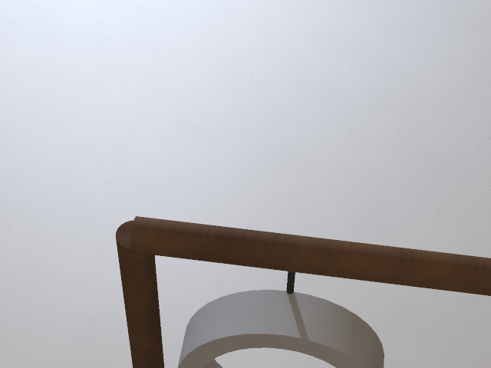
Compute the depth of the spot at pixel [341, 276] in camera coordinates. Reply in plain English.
Around 41.3 cm.
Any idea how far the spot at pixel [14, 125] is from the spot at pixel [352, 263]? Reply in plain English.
Roughly 80.1 cm.
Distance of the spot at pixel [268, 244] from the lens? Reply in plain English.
Estimated at 41.2 cm.
